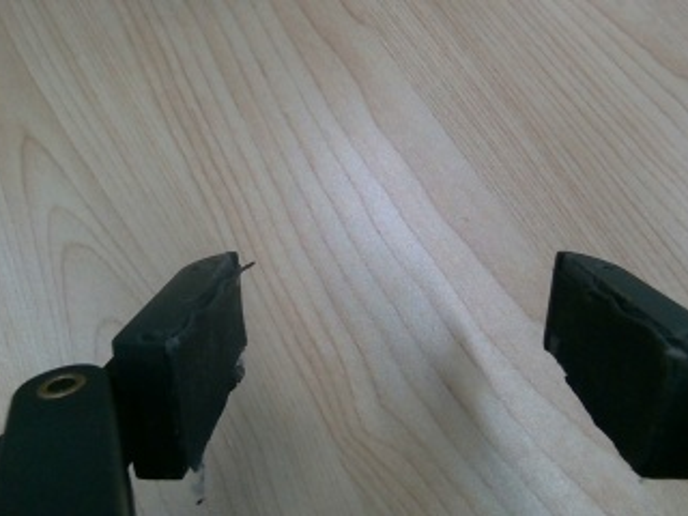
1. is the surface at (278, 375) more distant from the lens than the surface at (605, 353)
yes
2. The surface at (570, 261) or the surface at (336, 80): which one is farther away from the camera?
the surface at (336, 80)
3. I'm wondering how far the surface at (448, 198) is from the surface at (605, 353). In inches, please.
3 inches
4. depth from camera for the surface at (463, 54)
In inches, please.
7 inches
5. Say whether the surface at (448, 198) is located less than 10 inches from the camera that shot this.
yes
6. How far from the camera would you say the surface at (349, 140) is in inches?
7 inches
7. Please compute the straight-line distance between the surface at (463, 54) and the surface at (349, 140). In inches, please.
2 inches
